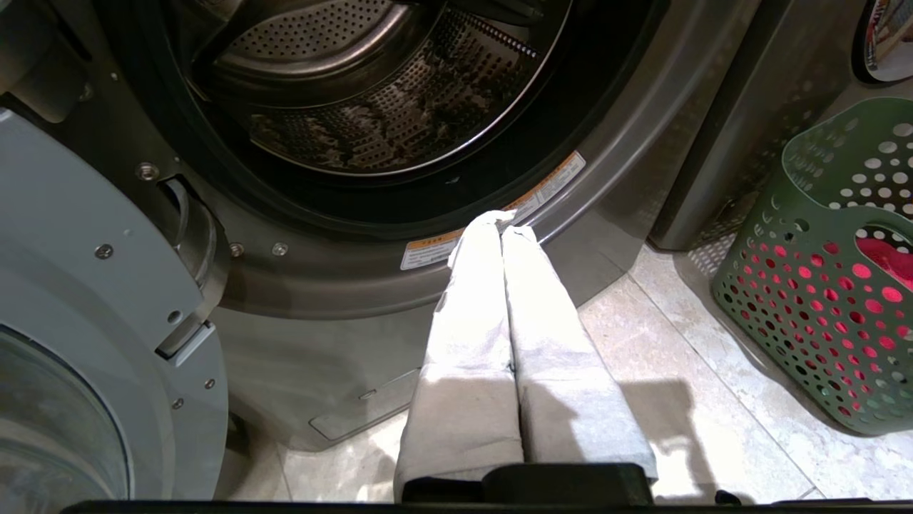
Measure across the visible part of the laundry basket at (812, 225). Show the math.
Physical size: about 39.8 cm
Endpoints: (812, 128), (812, 397)
Size in the image = 397 - 128 = 269 px
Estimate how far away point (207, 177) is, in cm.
31.8
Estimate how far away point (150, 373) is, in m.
0.251
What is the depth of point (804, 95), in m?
0.616
